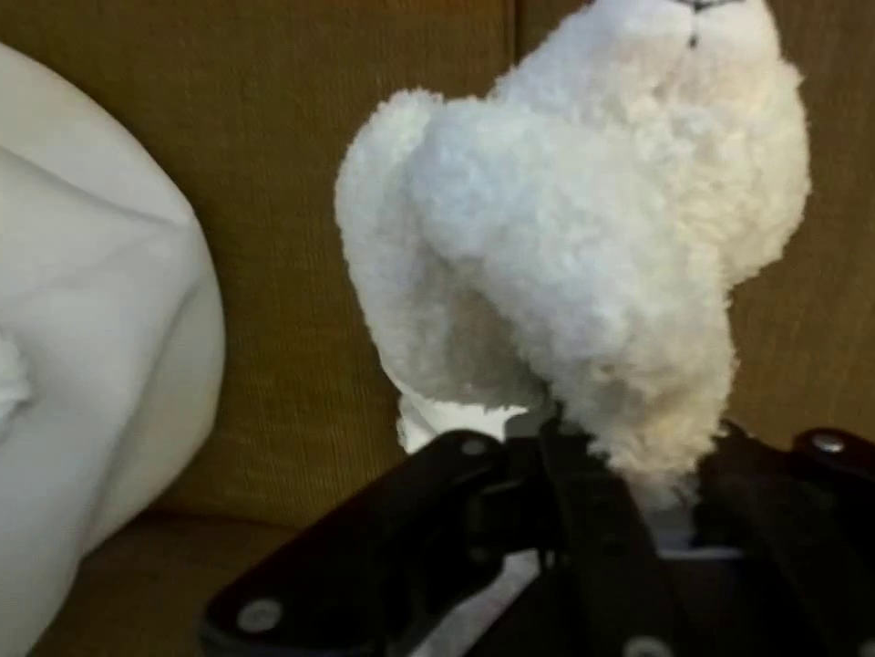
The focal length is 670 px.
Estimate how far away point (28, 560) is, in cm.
28.7
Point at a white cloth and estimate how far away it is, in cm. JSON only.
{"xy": [42, 226], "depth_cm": 31.6}
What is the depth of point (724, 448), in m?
0.122
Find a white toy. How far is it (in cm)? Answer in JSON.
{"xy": [564, 206], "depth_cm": 11.2}
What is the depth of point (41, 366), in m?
0.285
